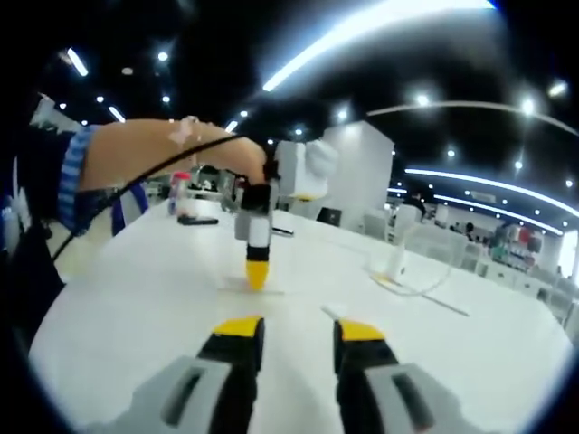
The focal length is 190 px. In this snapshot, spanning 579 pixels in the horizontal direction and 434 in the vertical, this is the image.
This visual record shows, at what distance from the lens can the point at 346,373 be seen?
6.0 cm

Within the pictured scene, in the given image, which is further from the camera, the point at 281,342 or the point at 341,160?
the point at 341,160

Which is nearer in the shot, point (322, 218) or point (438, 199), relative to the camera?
point (322, 218)

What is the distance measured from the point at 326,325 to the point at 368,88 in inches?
116.17

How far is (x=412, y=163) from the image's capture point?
3962mm

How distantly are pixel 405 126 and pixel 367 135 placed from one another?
861 millimetres

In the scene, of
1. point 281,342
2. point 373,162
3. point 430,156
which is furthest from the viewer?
point 430,156

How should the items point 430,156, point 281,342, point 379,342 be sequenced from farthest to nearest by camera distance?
point 430,156 → point 281,342 → point 379,342

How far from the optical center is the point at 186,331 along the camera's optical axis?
13.3 centimetres

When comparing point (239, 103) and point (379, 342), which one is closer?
point (379, 342)

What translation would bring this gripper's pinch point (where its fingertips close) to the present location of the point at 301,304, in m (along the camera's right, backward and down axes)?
(-0.004, -0.107, 0.039)

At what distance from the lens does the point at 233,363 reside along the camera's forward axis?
59mm

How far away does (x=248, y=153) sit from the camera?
19.0cm

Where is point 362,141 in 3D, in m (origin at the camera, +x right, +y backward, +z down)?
(1.045, -2.642, -1.419)

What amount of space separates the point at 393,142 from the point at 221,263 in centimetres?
395.5

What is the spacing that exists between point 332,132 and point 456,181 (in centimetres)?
354.8

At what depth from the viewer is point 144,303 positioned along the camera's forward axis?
0.466 feet

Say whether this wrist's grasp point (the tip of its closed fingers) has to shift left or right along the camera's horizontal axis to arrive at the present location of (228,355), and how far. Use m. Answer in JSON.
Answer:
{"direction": "left", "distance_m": 0.040}

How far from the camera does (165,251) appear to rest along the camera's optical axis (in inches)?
11.34

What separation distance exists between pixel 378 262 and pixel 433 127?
132.11 inches

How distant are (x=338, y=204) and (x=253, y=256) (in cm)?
288.9

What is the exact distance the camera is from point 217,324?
0.520 ft

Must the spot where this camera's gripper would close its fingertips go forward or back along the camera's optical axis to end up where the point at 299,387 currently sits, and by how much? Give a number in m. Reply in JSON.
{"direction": "back", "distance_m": 0.023}

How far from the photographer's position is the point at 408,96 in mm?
1814

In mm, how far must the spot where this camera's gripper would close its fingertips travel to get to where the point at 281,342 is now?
60

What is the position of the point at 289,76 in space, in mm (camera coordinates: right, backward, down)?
(-88, -2082, -2244)

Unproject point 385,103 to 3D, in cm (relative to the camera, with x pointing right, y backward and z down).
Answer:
(137.2, -219.0, -195.6)
